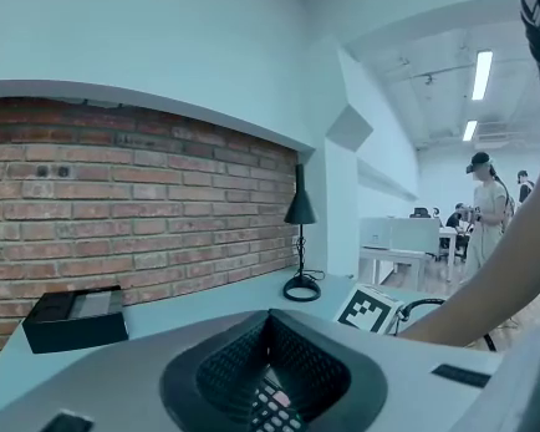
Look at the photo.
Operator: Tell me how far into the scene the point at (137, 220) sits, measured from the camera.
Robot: 21.0 in.
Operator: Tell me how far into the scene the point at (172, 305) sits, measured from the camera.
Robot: 21.5 in.
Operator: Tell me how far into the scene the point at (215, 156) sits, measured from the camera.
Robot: 28.7 in.
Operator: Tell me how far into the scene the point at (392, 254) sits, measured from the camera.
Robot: 48.1 in.
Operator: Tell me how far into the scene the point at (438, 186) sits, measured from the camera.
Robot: 150.6 in.
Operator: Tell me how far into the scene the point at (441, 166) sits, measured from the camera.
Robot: 147.8 in.
